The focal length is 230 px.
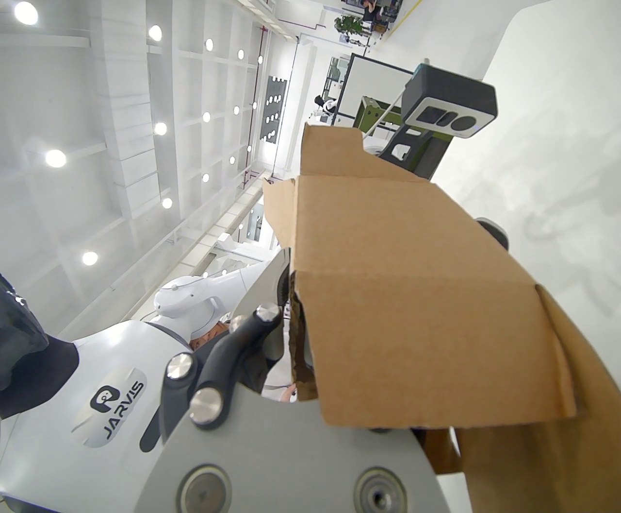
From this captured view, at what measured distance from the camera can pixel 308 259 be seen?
76 millimetres

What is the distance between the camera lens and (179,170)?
4.846m

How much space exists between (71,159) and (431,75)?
491.6cm

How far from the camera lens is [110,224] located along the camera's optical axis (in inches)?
156.30

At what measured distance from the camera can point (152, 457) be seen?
27.1 centimetres

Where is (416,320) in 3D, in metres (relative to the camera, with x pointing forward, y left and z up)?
(0.061, -0.030, -0.022)

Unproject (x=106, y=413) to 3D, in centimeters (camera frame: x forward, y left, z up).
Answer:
(26.2, 25.7, -22.6)

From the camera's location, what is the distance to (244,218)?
638.2 centimetres

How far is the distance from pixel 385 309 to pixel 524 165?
367mm

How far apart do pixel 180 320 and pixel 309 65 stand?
6.490m

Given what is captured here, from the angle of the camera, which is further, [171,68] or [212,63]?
[212,63]

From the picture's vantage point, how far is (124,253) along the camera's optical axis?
4321 mm

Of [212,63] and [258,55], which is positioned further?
[258,55]

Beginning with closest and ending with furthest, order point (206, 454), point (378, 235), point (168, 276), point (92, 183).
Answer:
point (206, 454)
point (378, 235)
point (92, 183)
point (168, 276)

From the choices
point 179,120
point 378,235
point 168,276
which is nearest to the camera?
point 378,235

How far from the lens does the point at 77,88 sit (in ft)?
9.977

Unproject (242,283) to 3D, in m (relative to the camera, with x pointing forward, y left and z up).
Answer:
(0.556, 0.157, -0.108)

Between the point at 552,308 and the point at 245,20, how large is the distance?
6.894 metres

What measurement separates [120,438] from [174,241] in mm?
5807

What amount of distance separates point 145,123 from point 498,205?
5.291 metres

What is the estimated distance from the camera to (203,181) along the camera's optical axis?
5.699 metres

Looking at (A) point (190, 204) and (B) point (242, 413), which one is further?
(A) point (190, 204)

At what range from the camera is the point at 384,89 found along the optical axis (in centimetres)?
125.7
